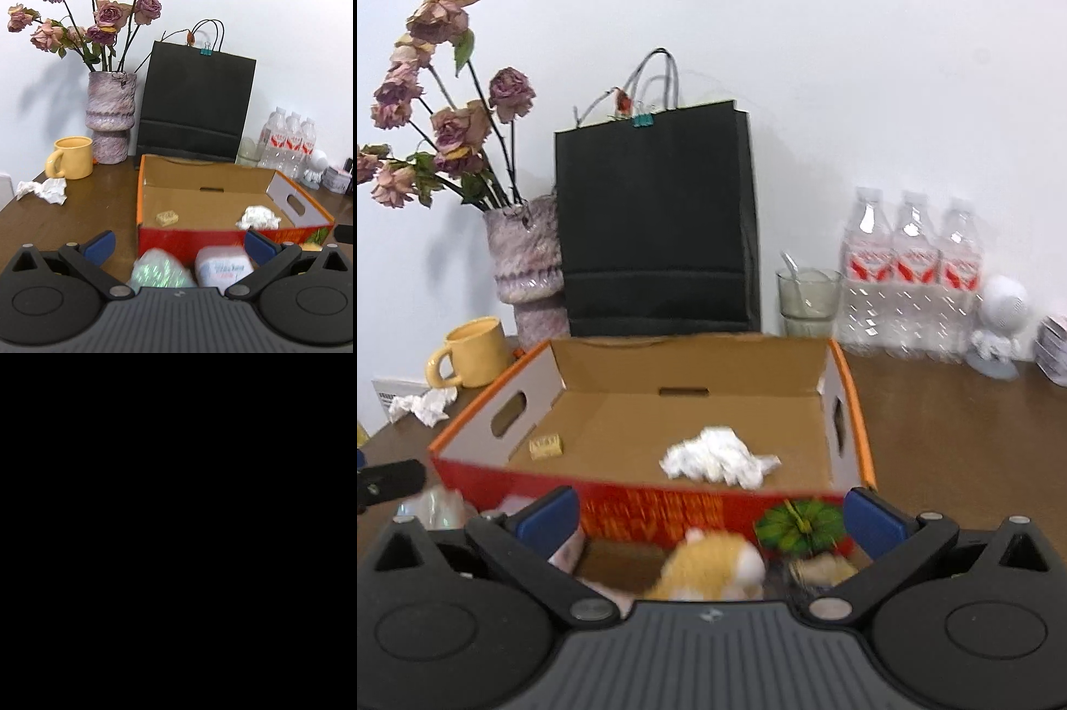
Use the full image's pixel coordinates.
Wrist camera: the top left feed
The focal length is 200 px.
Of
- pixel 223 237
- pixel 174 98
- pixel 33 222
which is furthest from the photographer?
pixel 174 98

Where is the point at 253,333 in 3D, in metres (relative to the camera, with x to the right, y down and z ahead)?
(0.020, 0.041, 0.038)

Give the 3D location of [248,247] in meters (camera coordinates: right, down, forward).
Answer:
(0.050, 0.050, 0.131)

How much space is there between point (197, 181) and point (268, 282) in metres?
0.389

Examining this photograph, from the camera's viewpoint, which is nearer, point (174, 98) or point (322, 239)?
point (322, 239)

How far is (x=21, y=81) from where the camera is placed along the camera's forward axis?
1.628ft

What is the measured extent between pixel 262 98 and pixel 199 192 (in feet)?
1.197

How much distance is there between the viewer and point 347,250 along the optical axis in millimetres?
302

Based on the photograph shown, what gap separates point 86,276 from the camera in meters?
0.065

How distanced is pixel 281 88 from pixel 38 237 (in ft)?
2.341

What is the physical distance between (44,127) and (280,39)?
0.816 m

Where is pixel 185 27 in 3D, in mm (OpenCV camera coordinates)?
(22, -422, 461)

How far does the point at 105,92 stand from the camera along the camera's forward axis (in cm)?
42.4

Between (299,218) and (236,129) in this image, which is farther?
(236,129)

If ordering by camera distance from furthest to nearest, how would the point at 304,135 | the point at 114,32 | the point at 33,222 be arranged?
the point at 304,135 → the point at 114,32 → the point at 33,222

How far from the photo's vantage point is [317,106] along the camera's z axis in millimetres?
551

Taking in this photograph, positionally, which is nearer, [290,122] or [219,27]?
[219,27]

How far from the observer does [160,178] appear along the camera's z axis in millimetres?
434

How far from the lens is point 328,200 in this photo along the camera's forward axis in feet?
1.722

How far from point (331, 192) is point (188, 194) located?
572mm

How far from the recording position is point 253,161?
0.568 meters

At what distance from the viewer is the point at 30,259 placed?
71 mm

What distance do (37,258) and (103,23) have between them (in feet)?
1.310
